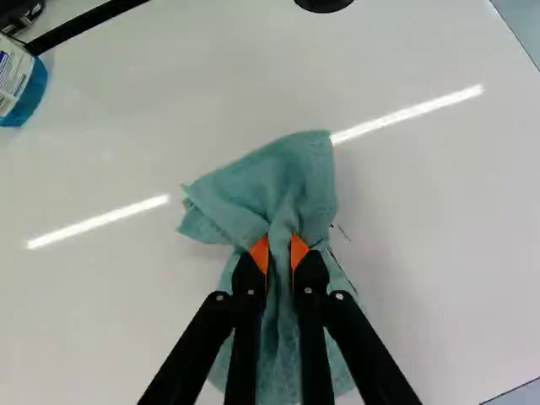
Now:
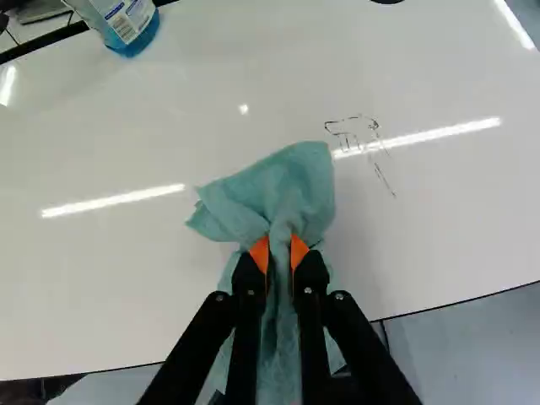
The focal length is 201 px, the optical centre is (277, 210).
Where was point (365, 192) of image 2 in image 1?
hidden
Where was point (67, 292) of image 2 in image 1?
out of view
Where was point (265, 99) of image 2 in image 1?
[180, 170]
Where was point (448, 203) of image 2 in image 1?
[423, 296]
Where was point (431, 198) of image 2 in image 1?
[401, 291]
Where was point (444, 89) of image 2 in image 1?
[408, 131]
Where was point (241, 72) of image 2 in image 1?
[148, 135]
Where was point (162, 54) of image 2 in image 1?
[51, 118]
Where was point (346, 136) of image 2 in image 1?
hidden
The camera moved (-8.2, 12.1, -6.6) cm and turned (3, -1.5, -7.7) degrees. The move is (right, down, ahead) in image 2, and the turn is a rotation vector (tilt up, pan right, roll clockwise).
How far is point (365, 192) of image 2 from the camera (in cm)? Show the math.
Match in image 1: hidden, so can't triangulate
Depth by eye: about 26.4 cm
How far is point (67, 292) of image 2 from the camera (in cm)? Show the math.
Match in image 1: out of view, so can't triangulate
Depth by eye: about 27.0 cm
